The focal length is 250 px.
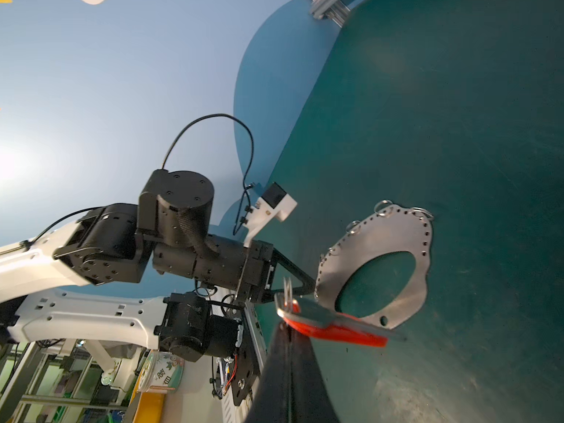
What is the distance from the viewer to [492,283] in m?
0.189

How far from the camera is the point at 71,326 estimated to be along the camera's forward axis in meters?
0.361

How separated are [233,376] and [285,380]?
0.443m

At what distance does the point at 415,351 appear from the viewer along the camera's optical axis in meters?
0.222

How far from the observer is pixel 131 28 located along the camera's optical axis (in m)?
0.554

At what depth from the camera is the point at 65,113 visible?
1.859 ft

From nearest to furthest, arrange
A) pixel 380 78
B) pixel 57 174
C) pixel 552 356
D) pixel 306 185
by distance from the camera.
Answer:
pixel 552 356, pixel 380 78, pixel 306 185, pixel 57 174

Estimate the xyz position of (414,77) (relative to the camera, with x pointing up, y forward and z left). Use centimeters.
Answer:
(18.1, 33.8, -19.1)

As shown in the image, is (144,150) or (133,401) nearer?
(144,150)

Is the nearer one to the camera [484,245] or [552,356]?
[552,356]

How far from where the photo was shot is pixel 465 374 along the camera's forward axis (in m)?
0.188

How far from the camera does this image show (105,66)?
1.840 feet

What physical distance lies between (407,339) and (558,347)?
9.9 cm

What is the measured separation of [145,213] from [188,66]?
0.500 meters

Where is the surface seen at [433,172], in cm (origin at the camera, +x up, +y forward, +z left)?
(4.1, 26.2, -16.5)

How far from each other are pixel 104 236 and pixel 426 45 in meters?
0.474

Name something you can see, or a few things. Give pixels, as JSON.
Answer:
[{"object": "red-tagged key", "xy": [336, 329]}]

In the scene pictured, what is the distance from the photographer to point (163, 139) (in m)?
0.642
